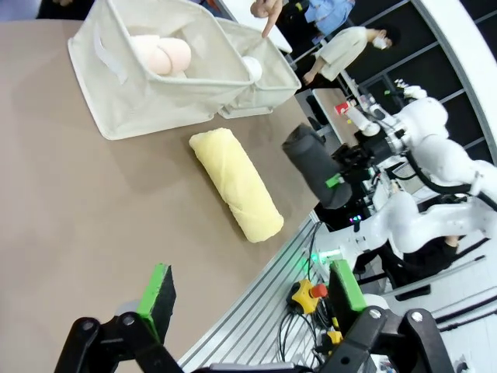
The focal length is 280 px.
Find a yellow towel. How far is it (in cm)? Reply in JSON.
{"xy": [237, 180], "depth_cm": 48.3}
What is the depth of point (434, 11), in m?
2.644
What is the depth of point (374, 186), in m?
1.968
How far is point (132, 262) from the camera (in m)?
0.338
